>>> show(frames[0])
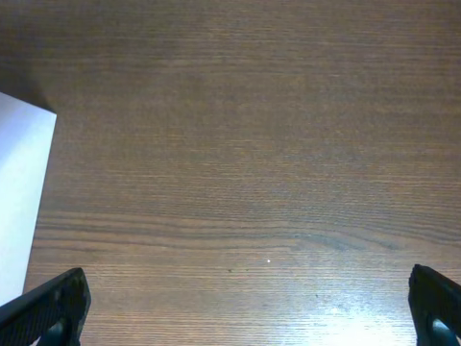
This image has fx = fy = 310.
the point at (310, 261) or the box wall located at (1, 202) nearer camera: the box wall located at (1, 202)
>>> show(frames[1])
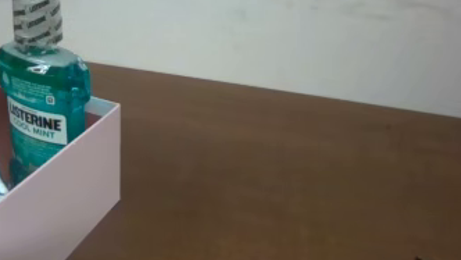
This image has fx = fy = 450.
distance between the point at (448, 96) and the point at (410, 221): 25.5 cm
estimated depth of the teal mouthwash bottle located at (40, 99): 29.9 cm
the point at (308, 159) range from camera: 48.2 cm
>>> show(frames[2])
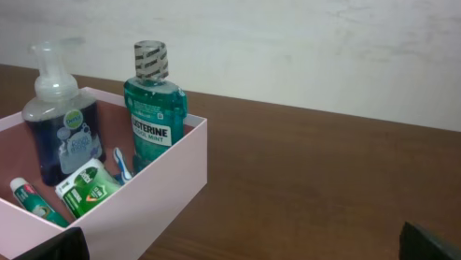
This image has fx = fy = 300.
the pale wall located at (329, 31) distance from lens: 54.0 cm
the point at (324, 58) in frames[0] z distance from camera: 30.4 cm
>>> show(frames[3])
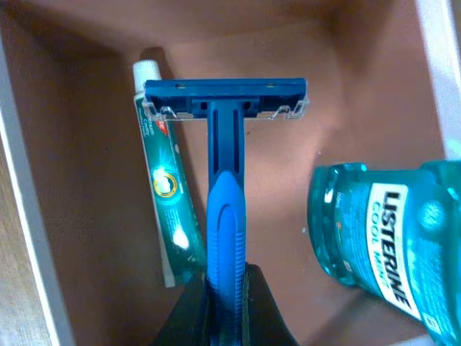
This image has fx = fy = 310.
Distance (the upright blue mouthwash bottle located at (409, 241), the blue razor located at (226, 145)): 9.7 cm
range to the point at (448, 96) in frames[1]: 60.6 cm
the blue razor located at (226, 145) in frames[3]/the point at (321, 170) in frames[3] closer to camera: the blue razor located at (226, 145) in frames[3]
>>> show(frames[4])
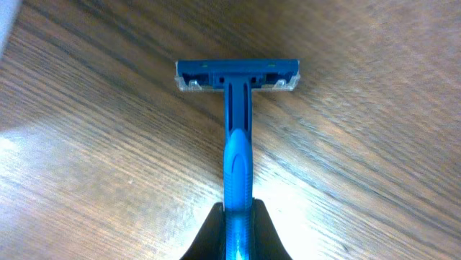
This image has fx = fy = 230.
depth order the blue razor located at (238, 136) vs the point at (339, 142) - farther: the point at (339, 142)
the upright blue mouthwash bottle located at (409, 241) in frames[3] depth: 13.4 cm
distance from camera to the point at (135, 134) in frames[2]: 35.2 cm
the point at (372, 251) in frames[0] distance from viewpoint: 29.7 cm
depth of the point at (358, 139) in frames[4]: 10.4 cm
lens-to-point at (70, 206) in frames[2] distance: 32.0 cm
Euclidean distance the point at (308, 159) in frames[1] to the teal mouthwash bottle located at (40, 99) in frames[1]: 28.3 cm
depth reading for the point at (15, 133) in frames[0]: 25.1 cm
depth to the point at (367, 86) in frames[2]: 56.4 cm
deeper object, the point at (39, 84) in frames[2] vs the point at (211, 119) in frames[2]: the point at (211, 119) in frames[2]
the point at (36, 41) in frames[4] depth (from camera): 9.4 cm
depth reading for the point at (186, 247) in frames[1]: 34.6 cm
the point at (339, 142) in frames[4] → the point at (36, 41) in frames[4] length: 13.5 cm
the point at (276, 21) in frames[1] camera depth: 59.0 cm
